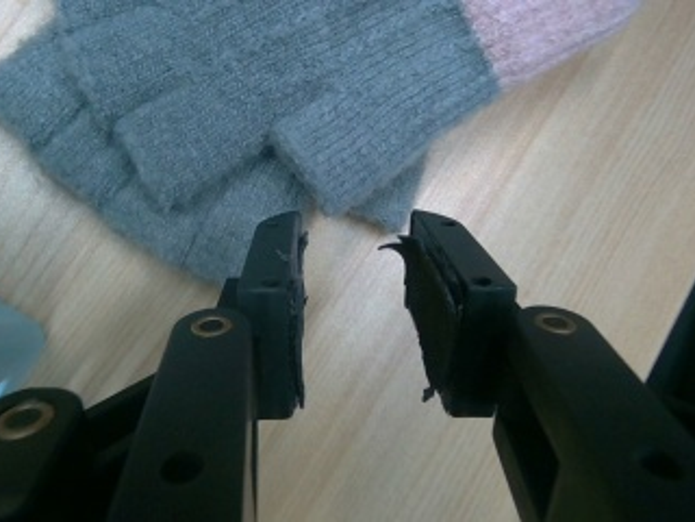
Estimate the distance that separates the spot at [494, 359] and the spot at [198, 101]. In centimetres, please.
Approx. 10.1 cm
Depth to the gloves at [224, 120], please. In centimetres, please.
Approx. 12.9 cm
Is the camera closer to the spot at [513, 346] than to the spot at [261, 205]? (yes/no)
Yes
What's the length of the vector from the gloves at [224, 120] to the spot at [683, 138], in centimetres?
Approx. 17.0 cm
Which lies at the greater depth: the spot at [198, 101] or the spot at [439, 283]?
The spot at [198, 101]
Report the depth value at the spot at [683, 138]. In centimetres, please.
Approx. 18.3 cm
